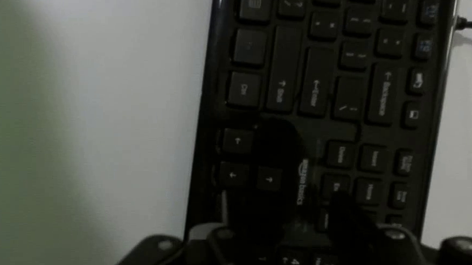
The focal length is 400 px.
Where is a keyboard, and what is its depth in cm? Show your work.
Pixel: (329, 50)
Edge pixels: (199, 117), (435, 148)
Span in the image = sqrt((435 - 199)^2 + (148 - 117)^2) = 238 px
Real span ≈ 13.5 cm
Depth = focal length * real span / span in the image = 400 * 13.5 / 238 = 22.7 cm
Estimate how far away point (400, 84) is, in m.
0.22
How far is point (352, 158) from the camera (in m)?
0.22
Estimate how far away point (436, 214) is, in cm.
24.1
